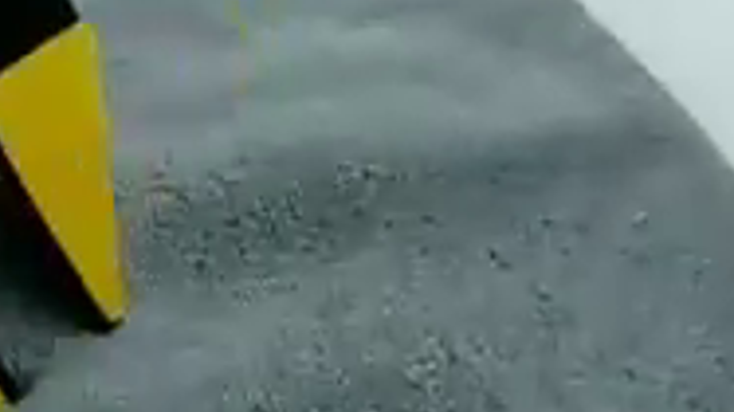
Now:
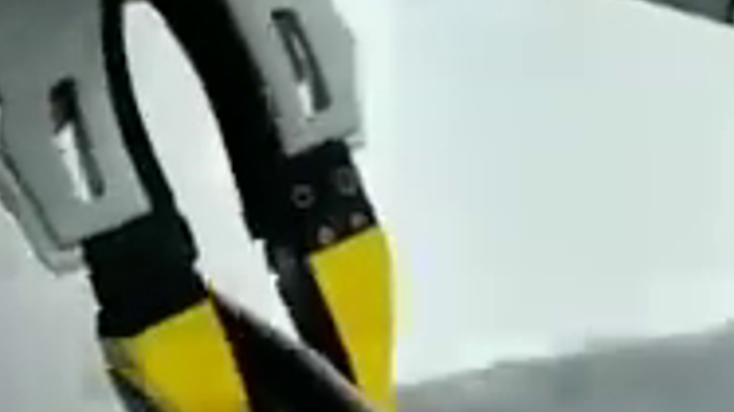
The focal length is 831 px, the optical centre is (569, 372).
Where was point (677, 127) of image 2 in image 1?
out of view
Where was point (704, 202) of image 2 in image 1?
out of view
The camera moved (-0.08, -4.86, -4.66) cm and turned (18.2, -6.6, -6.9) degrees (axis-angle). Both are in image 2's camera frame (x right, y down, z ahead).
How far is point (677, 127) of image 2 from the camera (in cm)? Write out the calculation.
Match in image 1: out of view, so can't triangulate
Estimated depth: about 60.0 cm
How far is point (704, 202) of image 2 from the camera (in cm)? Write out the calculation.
Match in image 1: out of view, so can't triangulate
Estimated depth: about 50.8 cm
